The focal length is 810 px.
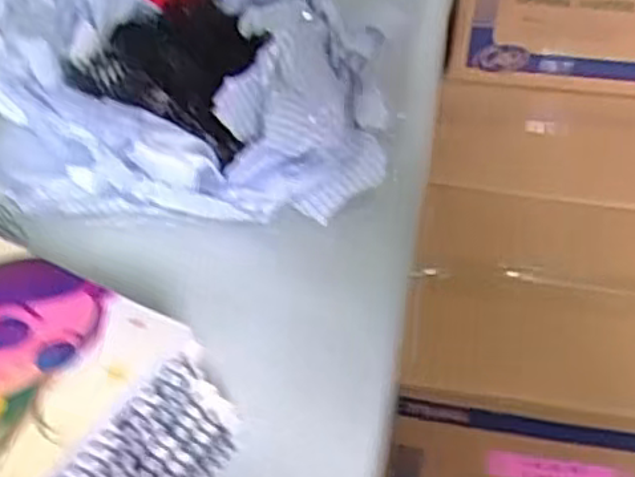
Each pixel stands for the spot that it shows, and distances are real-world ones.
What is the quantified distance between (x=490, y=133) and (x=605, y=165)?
181mm

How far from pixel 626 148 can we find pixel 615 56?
0.454 ft

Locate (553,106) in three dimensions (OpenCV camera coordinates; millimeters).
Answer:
(352, -197, 1208)

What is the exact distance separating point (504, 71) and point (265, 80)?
0.78m

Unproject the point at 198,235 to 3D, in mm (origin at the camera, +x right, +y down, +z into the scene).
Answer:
(-77, -2, 522)

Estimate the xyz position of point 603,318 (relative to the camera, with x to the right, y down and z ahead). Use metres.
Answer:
(0.322, 0.090, 0.914)

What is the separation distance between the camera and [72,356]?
14.05 inches

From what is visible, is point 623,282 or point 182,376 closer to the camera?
point 182,376

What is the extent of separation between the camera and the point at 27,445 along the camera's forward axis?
321 millimetres

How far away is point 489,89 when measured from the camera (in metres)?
1.24

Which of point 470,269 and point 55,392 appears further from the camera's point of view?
point 470,269

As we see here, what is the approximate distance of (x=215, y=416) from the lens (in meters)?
0.39

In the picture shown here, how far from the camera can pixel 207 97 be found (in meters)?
0.55

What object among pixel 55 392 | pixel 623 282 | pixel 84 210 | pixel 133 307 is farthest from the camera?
pixel 623 282

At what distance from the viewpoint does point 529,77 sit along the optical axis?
122.6cm

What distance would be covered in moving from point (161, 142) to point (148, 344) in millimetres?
184

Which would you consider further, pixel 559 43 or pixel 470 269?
pixel 559 43

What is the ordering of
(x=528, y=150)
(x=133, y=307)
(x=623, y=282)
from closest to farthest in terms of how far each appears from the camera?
(x=133, y=307), (x=623, y=282), (x=528, y=150)

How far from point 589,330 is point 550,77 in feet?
1.56

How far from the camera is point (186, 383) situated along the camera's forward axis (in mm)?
365

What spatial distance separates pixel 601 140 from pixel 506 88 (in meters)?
0.16

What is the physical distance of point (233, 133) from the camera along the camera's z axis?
0.55 meters

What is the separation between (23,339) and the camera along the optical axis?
1.196ft
